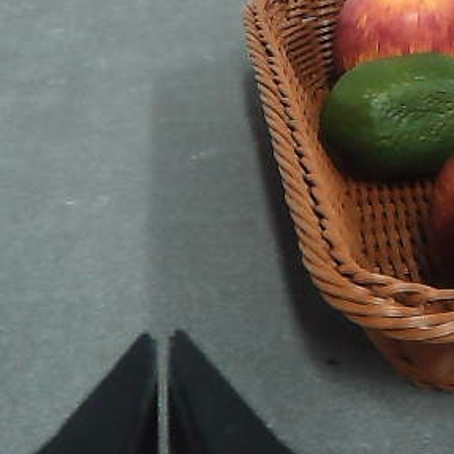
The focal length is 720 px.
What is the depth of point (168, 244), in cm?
33.5
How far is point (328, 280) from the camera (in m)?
0.217
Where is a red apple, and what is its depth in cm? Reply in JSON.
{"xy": [410, 13], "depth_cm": 36.0}
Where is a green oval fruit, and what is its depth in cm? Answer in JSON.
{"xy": [399, 113], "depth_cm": 31.4}
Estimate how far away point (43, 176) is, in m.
0.396
